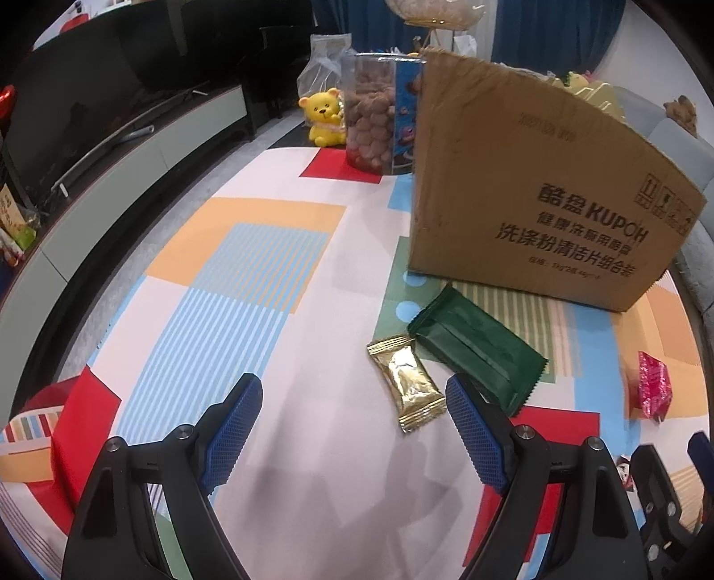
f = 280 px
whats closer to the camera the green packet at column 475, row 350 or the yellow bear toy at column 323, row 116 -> I'd say the green packet.
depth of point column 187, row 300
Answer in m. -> Roughly 0.197 metres.
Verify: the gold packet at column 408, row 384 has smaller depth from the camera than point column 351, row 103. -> Yes.
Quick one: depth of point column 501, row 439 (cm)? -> It's roughly 6.8 centimetres from the lens.
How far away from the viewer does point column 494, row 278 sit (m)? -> Roughly 0.181 metres from the viewpoint.
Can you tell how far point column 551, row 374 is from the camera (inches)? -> Its depth is about 6.0 inches.
